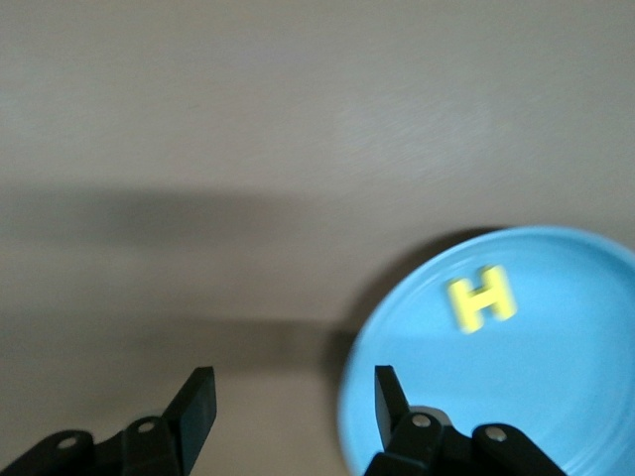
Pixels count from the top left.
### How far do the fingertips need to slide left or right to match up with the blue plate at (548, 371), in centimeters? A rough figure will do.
Right 15 cm.

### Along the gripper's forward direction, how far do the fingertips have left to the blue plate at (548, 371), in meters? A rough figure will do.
Approx. 0.06 m.

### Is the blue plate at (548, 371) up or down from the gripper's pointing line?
Down.

